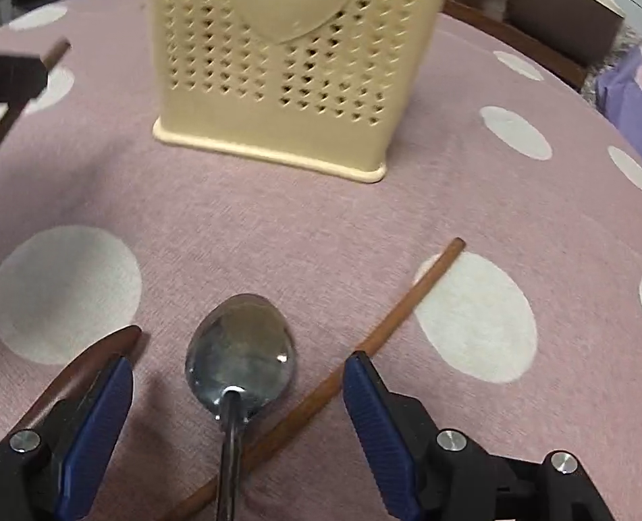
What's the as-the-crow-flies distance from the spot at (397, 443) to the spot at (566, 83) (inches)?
29.6 inches
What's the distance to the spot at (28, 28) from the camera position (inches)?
11.7 inches
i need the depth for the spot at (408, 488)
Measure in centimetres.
7.3 centimetres
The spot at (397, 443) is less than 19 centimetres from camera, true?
yes
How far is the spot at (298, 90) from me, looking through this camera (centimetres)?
18.5 centimetres
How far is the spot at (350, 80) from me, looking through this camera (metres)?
0.179 metres
